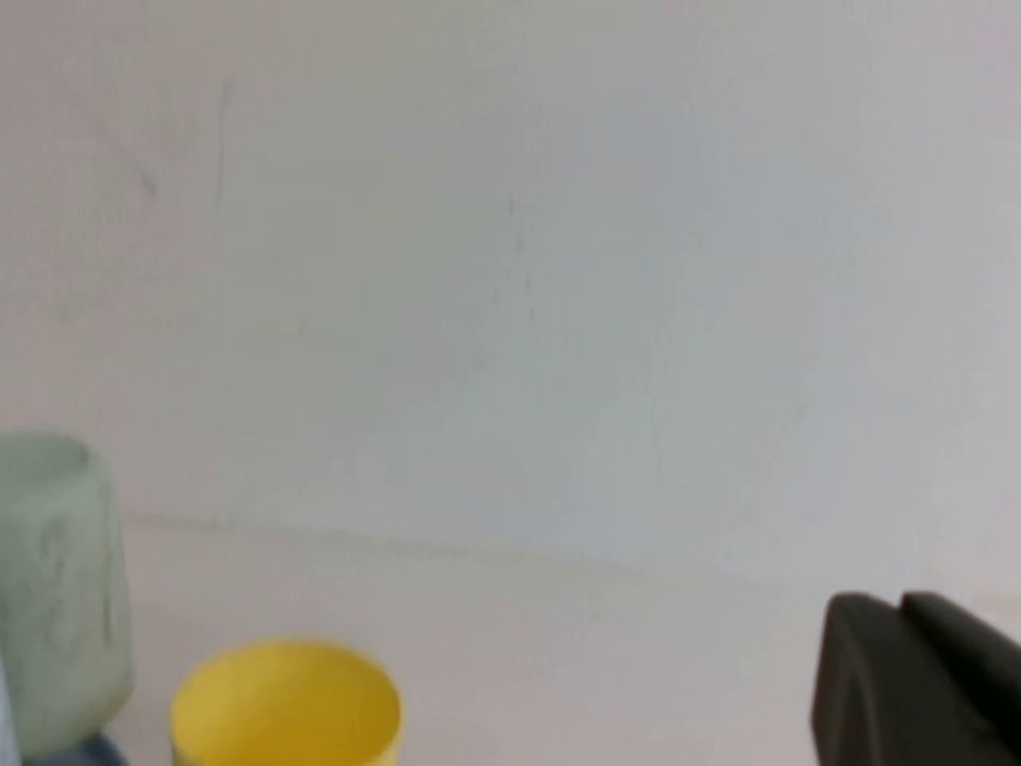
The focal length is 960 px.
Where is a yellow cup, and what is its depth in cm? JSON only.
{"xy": [272, 702], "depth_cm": 34.5}
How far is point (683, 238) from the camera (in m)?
0.54
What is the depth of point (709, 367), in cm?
56.3
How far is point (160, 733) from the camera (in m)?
0.42
